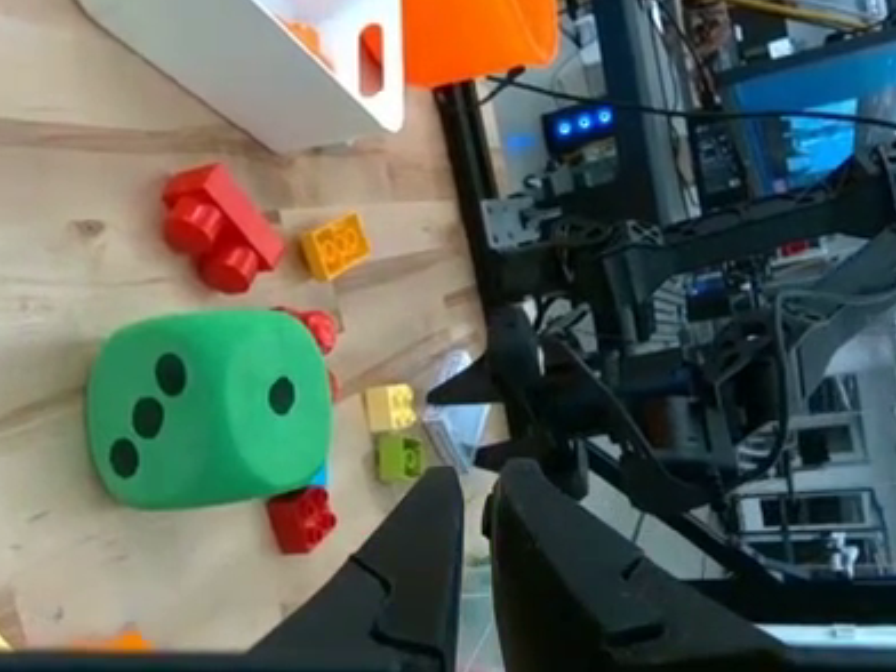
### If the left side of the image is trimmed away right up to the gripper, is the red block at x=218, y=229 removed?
Yes.

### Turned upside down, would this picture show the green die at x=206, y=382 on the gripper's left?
No.

